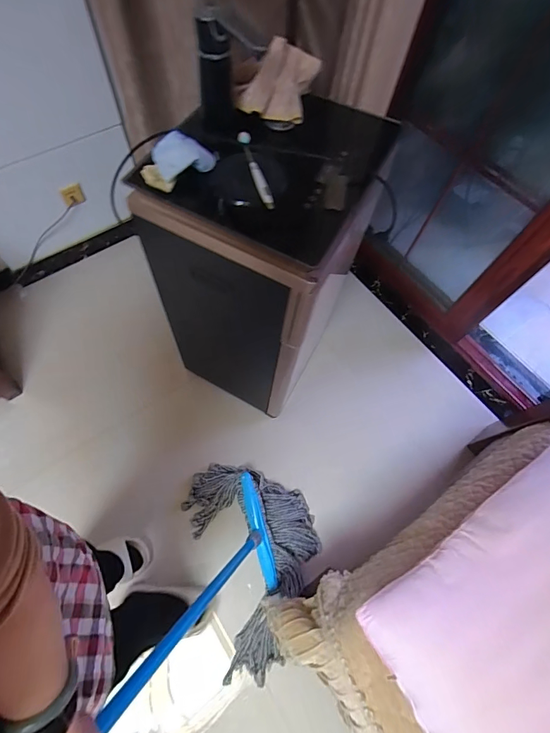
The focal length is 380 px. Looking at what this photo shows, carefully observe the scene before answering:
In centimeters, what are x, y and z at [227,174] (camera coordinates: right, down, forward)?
(-8.6, -34.6, 64.0)

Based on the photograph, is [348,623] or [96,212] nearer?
[348,623]

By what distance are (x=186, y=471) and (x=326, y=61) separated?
1.272 m

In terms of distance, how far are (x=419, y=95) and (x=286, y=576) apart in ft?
5.496

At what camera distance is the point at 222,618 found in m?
1.180

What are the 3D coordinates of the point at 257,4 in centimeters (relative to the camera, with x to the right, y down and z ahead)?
(-3.2, -65.1, 61.6)

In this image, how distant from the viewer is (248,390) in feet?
4.164

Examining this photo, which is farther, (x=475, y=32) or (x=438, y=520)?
(x=475, y=32)

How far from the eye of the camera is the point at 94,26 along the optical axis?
2.512ft

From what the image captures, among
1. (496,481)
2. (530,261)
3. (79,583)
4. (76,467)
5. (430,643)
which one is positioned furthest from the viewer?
(76,467)

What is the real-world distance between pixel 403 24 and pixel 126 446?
4.837 feet

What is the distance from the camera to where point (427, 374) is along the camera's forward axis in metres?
1.493

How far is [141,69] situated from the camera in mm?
733

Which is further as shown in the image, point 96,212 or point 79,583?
point 96,212

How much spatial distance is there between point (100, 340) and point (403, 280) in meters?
1.275

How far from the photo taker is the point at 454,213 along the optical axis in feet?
5.574

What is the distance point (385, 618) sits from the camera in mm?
733

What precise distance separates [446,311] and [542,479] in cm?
82.8

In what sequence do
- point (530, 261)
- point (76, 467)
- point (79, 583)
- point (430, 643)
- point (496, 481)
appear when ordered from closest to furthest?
point (79, 583)
point (430, 643)
point (496, 481)
point (530, 261)
point (76, 467)

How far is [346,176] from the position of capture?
0.651 m

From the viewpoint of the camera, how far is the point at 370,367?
147.4 centimetres

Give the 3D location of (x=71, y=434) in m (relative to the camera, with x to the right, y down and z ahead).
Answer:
(-0.737, 0.237, 1.343)

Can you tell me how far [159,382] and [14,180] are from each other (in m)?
0.866
